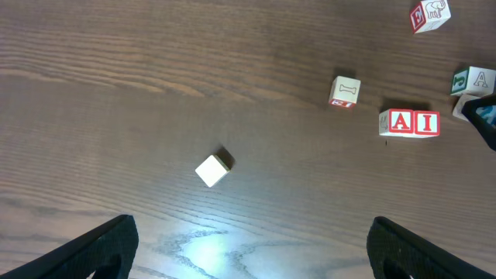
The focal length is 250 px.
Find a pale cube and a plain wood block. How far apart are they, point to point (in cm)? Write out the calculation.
Pale cube: at (474, 80), depth ≈ 30.1 cm
Plain wood block: at (345, 89), depth ≈ 31.4 cm
Gap across the image ≈ 15.3 cm
Depth gap = 31.4 - 30.1 = 1.3 cm
Straight-line distance = √(gap across the image² + depth gap²) = √(15.3² + 1.3²) = 15.4 cm
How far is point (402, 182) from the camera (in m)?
0.327
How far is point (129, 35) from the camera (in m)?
0.380
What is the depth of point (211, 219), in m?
0.346
